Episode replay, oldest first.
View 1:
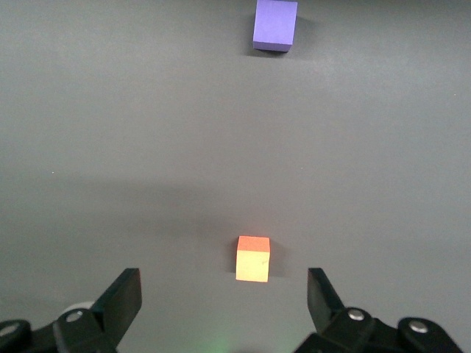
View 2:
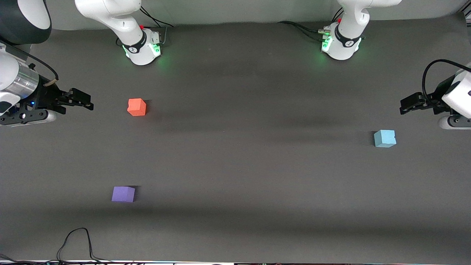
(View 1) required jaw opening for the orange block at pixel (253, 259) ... 6.2 centimeters
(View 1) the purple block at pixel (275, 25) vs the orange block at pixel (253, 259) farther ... the orange block
